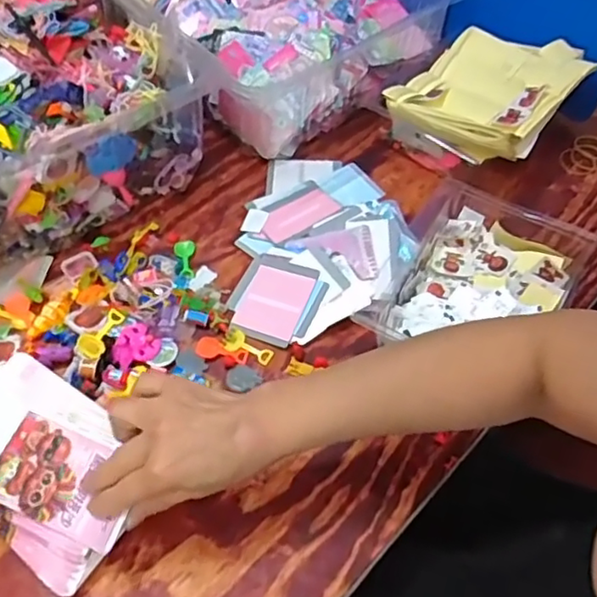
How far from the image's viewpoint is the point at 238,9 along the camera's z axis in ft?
2.42

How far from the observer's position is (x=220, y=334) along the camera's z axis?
22.96 inches

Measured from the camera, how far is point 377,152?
73.1 cm

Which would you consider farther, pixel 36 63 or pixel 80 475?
pixel 36 63

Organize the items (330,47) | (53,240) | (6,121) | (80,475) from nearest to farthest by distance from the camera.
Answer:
(80,475), (6,121), (53,240), (330,47)

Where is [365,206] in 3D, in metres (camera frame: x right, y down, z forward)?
(0.072, -0.099, 0.651)

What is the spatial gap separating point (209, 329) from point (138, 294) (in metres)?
0.08

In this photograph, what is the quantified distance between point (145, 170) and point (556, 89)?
17.73 inches

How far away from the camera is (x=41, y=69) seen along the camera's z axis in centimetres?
60.1

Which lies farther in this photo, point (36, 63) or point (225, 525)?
point (36, 63)

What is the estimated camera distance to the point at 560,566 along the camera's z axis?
504 mm

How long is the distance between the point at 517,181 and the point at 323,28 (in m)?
0.29

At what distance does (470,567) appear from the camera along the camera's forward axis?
516 mm

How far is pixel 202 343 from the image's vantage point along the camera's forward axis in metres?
0.57

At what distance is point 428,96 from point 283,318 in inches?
12.69

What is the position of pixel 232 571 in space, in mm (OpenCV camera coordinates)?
(-50, 206, 475)

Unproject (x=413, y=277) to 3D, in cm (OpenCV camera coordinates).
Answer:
(11.3, -2.1, 60.2)

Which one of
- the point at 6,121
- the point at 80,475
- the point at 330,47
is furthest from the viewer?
the point at 330,47

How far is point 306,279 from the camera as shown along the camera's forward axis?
60.2 centimetres

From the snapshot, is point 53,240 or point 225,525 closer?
point 225,525

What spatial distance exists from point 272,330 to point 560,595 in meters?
0.32

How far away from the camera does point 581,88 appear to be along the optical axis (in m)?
0.68

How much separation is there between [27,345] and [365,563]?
1.160 feet
